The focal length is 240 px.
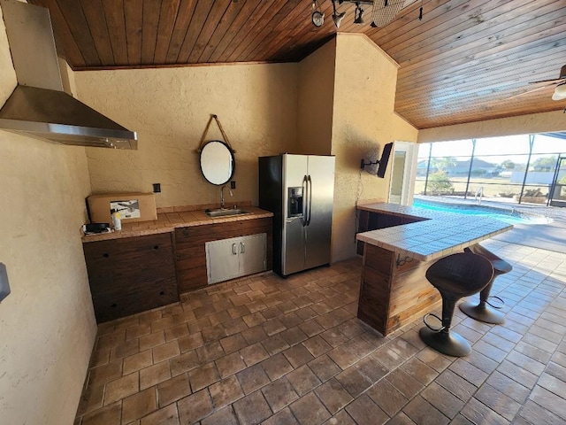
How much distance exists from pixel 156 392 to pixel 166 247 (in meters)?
1.27

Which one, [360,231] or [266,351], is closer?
[266,351]

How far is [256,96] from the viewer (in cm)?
353

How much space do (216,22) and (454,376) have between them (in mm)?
3586

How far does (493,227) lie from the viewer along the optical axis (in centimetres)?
243

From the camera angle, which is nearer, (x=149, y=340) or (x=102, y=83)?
(x=149, y=340)

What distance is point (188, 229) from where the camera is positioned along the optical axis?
8.87ft

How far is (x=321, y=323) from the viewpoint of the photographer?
7.68ft

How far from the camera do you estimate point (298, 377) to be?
1744 millimetres

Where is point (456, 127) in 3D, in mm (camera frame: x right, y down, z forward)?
(3903, -1897, 5297)

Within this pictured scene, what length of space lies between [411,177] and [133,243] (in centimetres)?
577

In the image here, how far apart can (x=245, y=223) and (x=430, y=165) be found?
36.9 feet

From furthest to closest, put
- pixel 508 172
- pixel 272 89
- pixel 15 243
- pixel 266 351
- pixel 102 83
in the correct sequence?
1. pixel 508 172
2. pixel 272 89
3. pixel 102 83
4. pixel 266 351
5. pixel 15 243

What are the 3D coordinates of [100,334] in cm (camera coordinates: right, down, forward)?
(-168, 112, 216)

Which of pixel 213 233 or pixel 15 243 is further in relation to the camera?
pixel 213 233

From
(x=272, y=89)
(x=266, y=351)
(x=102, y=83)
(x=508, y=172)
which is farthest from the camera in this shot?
(x=508, y=172)

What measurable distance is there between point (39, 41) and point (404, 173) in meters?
5.74

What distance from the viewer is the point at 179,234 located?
266 centimetres

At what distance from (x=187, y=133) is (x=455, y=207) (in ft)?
33.7

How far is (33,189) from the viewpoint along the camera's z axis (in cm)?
123

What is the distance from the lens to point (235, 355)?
6.40 ft

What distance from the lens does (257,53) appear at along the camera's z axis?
3.18 metres

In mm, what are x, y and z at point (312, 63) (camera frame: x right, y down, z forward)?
(445, -2237, 3541)
